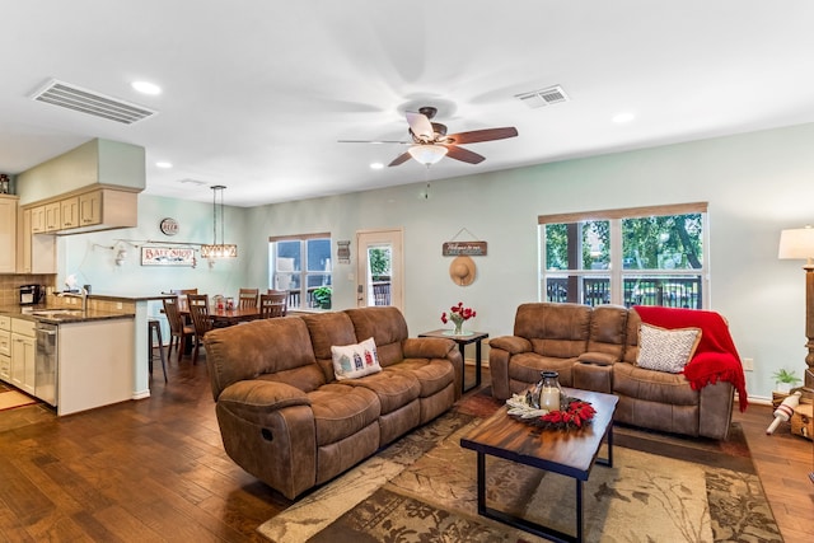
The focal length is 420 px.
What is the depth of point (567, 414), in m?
2.37
